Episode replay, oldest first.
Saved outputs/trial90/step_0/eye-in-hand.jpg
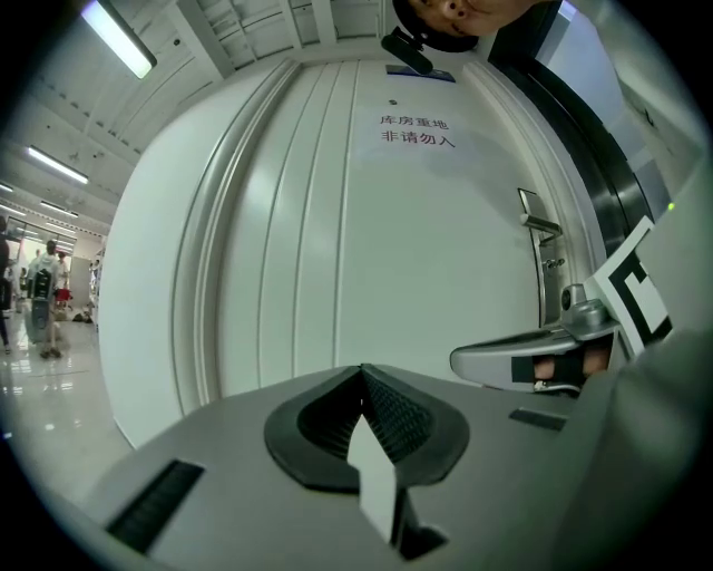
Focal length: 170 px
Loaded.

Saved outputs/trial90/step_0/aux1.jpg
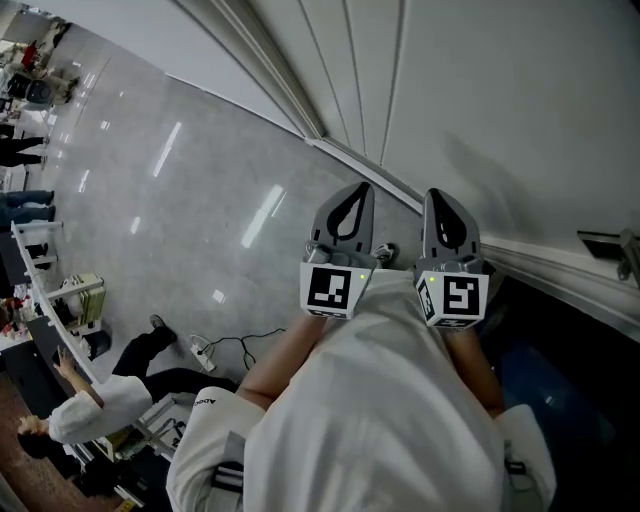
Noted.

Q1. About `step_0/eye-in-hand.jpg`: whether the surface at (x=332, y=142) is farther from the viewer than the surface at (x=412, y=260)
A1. yep

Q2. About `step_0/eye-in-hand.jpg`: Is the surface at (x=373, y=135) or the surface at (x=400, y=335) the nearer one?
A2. the surface at (x=400, y=335)

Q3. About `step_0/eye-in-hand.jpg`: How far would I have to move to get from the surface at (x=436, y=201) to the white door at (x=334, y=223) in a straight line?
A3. approximately 20.6 cm

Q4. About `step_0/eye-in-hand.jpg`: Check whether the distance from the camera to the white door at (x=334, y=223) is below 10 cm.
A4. nope

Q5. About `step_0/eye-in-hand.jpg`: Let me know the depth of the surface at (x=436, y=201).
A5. approximately 29.8 cm

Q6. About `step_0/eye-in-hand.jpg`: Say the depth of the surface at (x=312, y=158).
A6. approximately 33.9 cm

